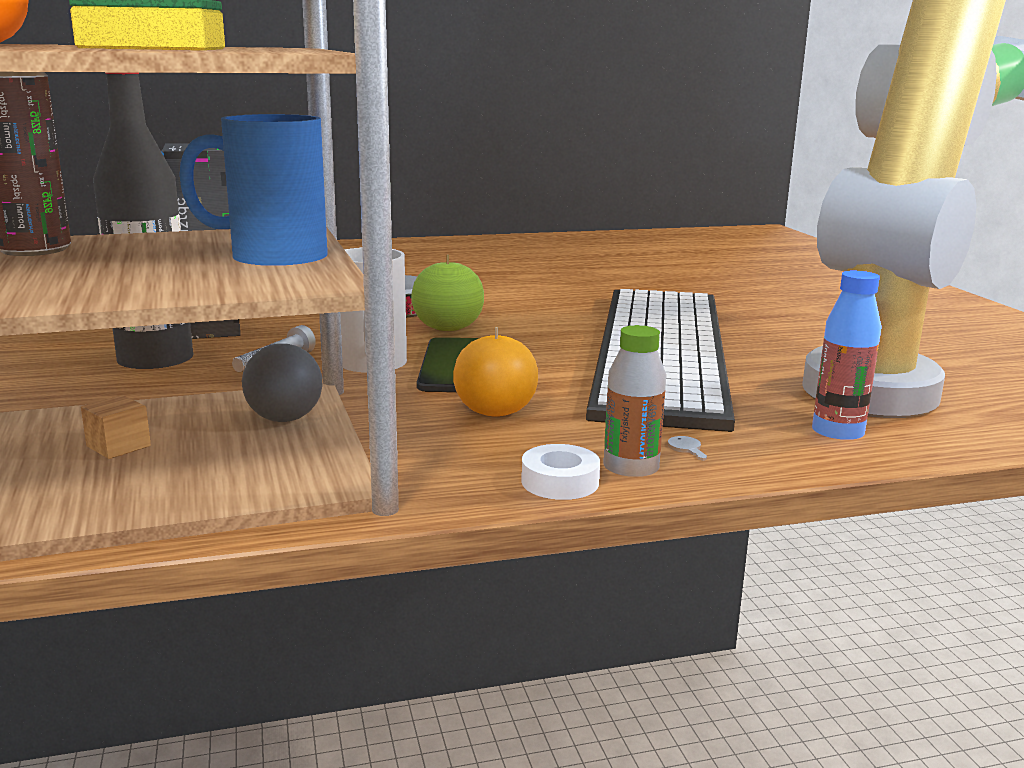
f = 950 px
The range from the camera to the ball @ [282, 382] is seventy-eight centimetres.
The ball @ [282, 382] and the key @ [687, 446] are thirty-four centimetres apart.
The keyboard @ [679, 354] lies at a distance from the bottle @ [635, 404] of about twenty-eight centimetres.
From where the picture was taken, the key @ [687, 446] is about eighty centimetres away.
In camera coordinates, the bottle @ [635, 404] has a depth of seventy-three centimetres.
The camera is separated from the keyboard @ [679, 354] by one hundred centimetres.
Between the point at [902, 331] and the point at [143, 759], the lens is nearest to the point at [902, 331].
